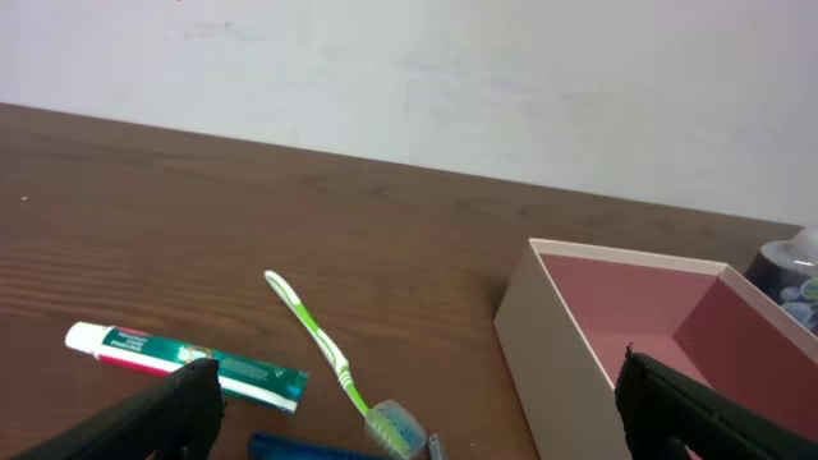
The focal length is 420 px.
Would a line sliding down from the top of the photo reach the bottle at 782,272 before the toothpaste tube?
yes

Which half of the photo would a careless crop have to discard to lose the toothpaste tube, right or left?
left

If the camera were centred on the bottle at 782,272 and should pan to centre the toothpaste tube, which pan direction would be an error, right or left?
right

